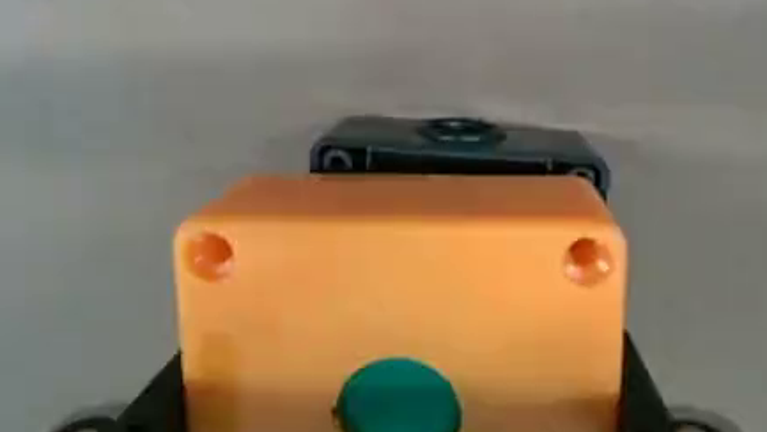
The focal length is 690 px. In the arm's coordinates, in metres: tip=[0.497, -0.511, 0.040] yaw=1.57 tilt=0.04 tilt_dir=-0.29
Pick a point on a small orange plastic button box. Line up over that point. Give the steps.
Small orange plastic button box: pixel (401, 354)
Spot straight below the gripper: (416, 345)
Gap right in the image ~ 0.001 m
Gap up in the image ~ 0.019 m
Image right, in the arm's axes = (cos(yaw), sin(yaw)) = (cos(1.57), sin(1.57)) = (0.001, 1.000)
Image up, in the arm's axes = (-sin(yaw), cos(yaw)) = (-1.000, 0.001)
Move = gap right * image right + gap up * image up = 0.001 * (0.001, 1.000) + 0.019 * (-1.000, 0.001) = (-0.019, 0.001) m
New position = tip + move = (0.497, -0.511) + (-0.019, 0.001) = (0.478, -0.510) m
Distance to move = sqrt((-0.019)**2 + 0.001**2) = 0.019 m
Lined up before moving (within 0.02 m)? 0.019 < 0.02, so yes
